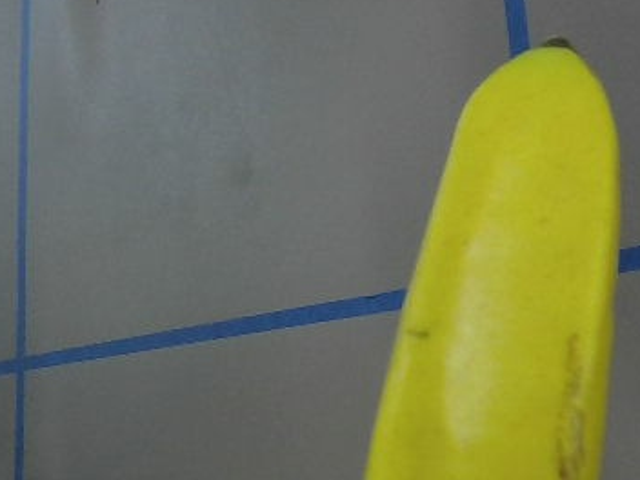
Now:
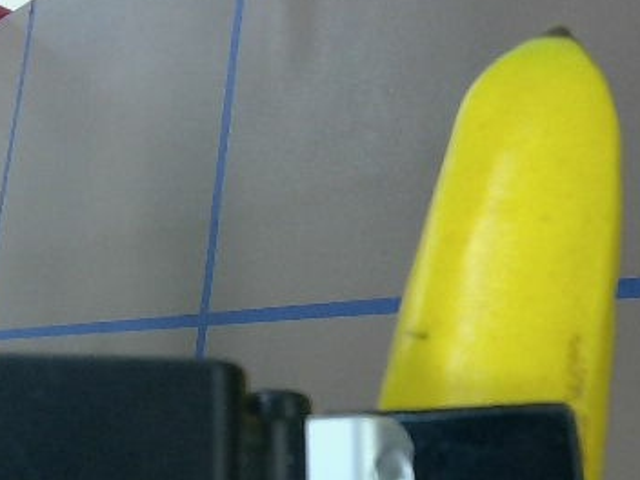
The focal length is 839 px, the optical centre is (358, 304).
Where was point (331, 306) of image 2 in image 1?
[150, 338]
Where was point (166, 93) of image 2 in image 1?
out of view
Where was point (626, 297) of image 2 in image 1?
hidden
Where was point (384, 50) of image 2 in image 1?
[176, 65]
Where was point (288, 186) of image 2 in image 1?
[93, 215]
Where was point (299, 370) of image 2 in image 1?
[123, 408]
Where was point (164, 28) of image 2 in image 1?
out of view
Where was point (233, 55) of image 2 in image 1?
[23, 80]
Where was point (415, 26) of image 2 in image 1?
[204, 39]
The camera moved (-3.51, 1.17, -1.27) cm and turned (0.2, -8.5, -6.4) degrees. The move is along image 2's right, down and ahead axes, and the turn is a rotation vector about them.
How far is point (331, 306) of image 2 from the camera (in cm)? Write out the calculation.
In image 1: (150, 338)
Lens distortion: small
With the camera's turn undone = (150, 338) rotated by (-0.2, 8.5, 6.4) degrees = (276, 324)
Disparity in x = 276 − 331 = -55 px
Pixels from centre = 276 − 358 = -82 px
Depth = (focal length × move right − pixels from centre × move ahead) ÷ disparity = (839 × (-3.51) − (-82) × (-1.27)) ÷ (-55) = (-2944.89 − 104.14) ÷ (-55) = -3049.03 ÷ (-55) = 55.4 cm
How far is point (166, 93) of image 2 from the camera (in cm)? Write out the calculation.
In image 1: out of view, so can't triangulate
Depth ≈ 74.3 cm
